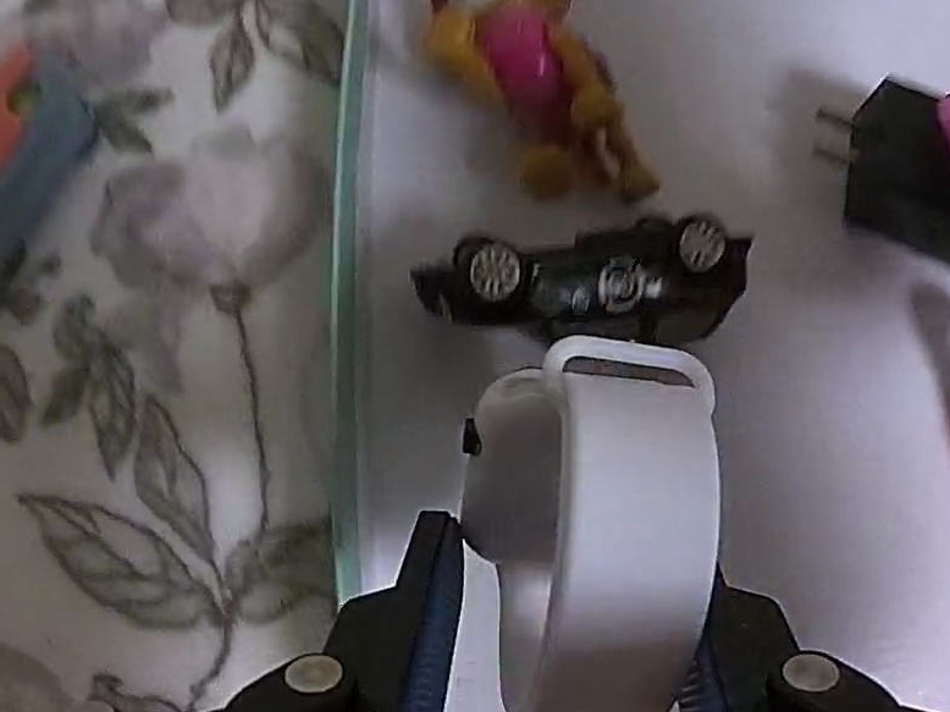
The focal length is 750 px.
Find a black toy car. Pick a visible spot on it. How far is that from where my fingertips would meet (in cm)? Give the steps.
Where the fingertips would meet: at (549, 538), depth ≈ 13.1 cm
Black toy car: at (591, 280), depth ≈ 15.1 cm
Ahead = object depth - fingertip depth = 15.1 - 13.1 = 2.0 cm
Right of the fingertips ≈ 0.8 cm
Down from the fingertips ≈ -4.7 cm
Total distance = sqrt(ahead^2 + right^2 + down^2) = sqrt(2.0^2 + 0.8^2 + (-4.7)^2) = 5.2 cm
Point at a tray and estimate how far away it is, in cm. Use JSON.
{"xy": [348, 260], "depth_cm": 15.6}
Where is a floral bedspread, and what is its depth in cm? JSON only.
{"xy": [90, 418], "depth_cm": 16.1}
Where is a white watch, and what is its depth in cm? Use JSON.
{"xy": [596, 542], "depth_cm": 8.3}
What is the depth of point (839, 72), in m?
0.209
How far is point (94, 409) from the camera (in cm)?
16.1
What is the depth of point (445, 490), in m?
0.168
